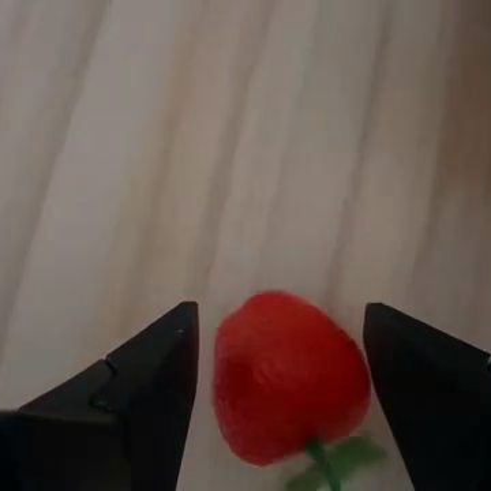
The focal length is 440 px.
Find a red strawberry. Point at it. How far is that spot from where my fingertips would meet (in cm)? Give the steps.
Where the fingertips would meet: at (284, 327), depth ≈ 11.0 cm
Red strawberry: at (292, 379), depth ≈ 10.4 cm
Forward = object depth − fingertip depth = 10.4 − 11.0 = -0.6 cm
Right of the fingertips ≈ 0.1 cm
Down from the fingertips ≈ 1.2 cm
Total distance = √(forward² + right² + down²) = √((-0.6)² + 0.1² + 1.2²) = 1.3 cm
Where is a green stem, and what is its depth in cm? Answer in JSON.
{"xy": [314, 448], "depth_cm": 10.6}
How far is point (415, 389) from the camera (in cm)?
8.2
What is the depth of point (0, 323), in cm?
13.2
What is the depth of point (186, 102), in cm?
14.2
